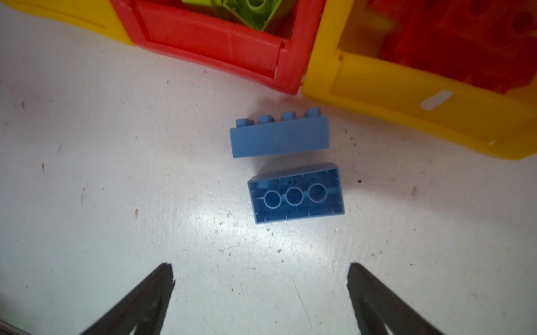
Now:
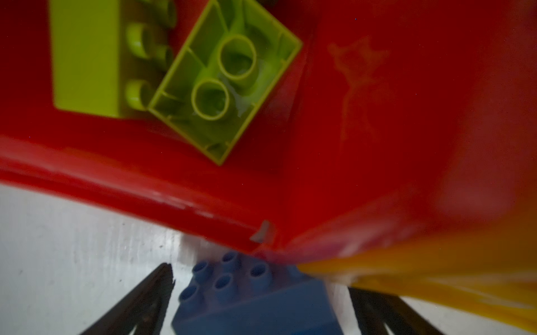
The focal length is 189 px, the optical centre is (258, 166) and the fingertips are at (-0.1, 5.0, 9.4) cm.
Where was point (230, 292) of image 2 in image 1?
[268, 118]
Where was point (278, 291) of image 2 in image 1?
[298, 119]
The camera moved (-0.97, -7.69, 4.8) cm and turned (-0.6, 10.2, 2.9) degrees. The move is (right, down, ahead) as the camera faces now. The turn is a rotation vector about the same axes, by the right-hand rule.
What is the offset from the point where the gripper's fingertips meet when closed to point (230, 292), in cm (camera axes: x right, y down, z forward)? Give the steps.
In image 1: (268, 118)
Lens distortion: small
Corrected for the turn = (268, 118) rotated by (0.6, -10.2, -2.9) degrees = (232, 116)
Parallax in y = 116 − 292 = -176 px
Pixels from centre = 116 − 166 = -50 px
Depth = (focal length × move down − pixels from centre × move ahead) ÷ parallax = (189 × (-7.69) − (-50) × 4.8) ÷ (-176) = (-1453.41 − (-240)) ÷ (-176) = -1213.41 ÷ (-176) = 6.9 cm
Right of the camera ≈ -1.0 cm
Down from the camera ≈ 4.3 cm
Offset = (right, down, depth) − fingertips = (-1.0, 4.3, 6.9) − (-0.1, 5.0, 9.4) = (-0.9, -0.7, -2.5) cm
Between the fingers? maybe
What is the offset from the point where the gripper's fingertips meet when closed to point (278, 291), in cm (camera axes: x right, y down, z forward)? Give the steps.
In image 1: (298, 119)
Lens distortion: small
Corrected for the turn = (298, 119) rotated by (0.6, -10.2, -2.9) degrees = (261, 117)
Parallax in y = 117 − 291 = -174 px
Pixels from centre = 117 − 166 = -49 px
Depth = (focal length × move down − pixels from centre × move ahead) ÷ parallax = (189 × (-7.69) − (-49) × 4.8) ÷ (-174) = (-1453.41 − (-235.2)) ÷ (-174) = -1218.21 ÷ (-174) = 7.0 cm
Right of the camera ≈ 0.8 cm
Down from the camera ≈ 4.4 cm
Offset = (right, down, depth) − fingertips = (0.8, 4.4, 7.0) − (-0.1, 5.0, 9.4) = (0.9, -0.6, -2.4) cm
Between the fingers? maybe
